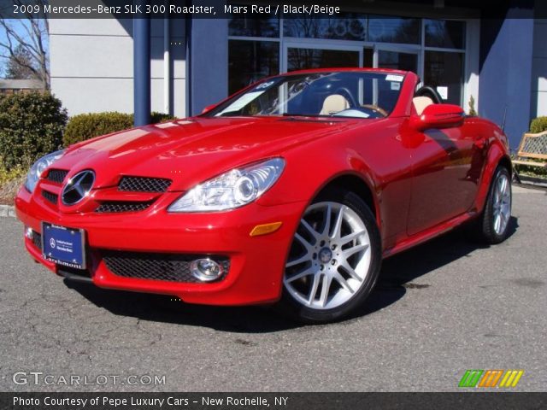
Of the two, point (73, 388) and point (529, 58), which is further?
point (529, 58)

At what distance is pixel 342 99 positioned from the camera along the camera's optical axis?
4.39 metres

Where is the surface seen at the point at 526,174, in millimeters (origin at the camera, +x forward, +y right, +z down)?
(10594, 4350, -523)

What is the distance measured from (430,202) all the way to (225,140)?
1.57m

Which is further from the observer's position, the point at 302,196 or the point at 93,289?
the point at 93,289

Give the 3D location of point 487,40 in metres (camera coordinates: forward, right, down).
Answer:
(12.45, 4.33, -3.33)

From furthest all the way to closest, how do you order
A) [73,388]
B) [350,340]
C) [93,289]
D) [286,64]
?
1. [286,64]
2. [93,289]
3. [350,340]
4. [73,388]

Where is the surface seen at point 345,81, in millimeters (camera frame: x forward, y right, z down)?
(4516, 530, -907)

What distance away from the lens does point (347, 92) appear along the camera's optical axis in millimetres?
4410

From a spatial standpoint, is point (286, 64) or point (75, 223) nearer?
point (75, 223)

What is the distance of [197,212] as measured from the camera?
114 inches

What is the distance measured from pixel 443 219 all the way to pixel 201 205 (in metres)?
2.21

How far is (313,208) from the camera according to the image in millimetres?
3201

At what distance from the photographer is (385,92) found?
4.33 metres

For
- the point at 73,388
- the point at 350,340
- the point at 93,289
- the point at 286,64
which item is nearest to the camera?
the point at 73,388

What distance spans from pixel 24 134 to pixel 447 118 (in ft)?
21.4

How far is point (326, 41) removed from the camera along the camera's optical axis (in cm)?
1205

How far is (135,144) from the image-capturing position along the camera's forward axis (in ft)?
11.7

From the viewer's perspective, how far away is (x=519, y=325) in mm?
3436

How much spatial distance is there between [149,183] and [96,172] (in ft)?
1.16

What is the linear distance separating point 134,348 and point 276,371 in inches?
29.3

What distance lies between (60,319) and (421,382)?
6.63 ft

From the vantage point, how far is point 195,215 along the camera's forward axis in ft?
9.46
